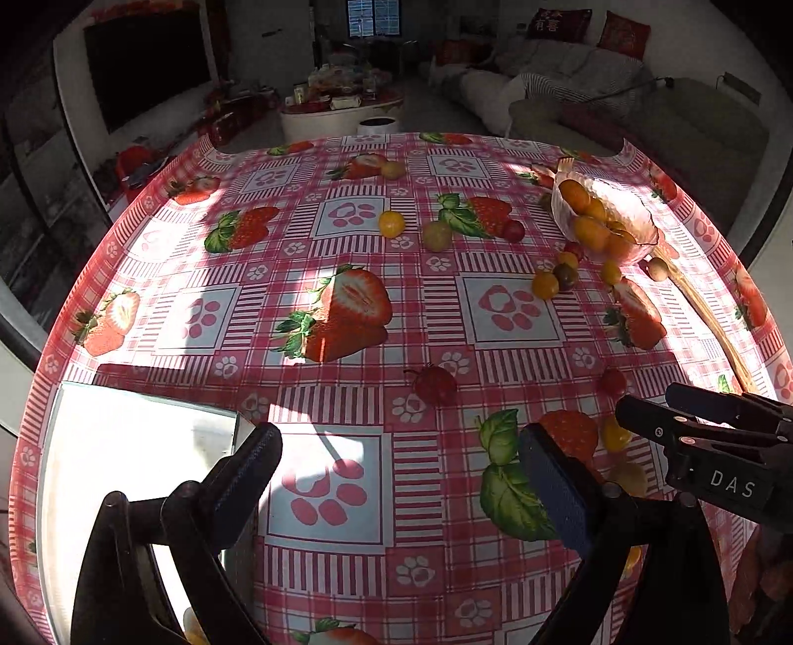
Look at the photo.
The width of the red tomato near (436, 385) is 1in.
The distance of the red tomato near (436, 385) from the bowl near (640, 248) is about 9in.
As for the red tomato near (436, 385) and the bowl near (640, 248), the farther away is the bowl.
